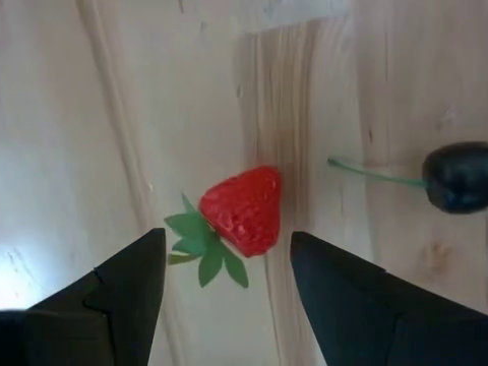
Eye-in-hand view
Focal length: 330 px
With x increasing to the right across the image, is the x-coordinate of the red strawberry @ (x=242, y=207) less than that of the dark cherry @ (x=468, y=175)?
yes
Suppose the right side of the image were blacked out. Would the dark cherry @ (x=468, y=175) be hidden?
yes
